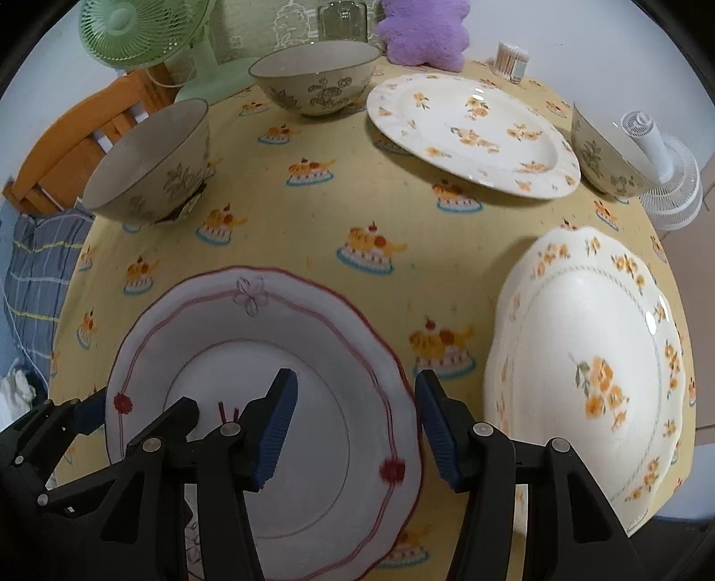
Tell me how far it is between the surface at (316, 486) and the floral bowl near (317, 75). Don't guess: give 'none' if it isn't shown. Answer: 26.7cm
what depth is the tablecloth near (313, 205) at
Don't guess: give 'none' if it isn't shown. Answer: 18.3cm
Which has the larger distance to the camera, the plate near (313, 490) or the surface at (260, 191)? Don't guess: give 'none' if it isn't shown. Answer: The surface at (260, 191)
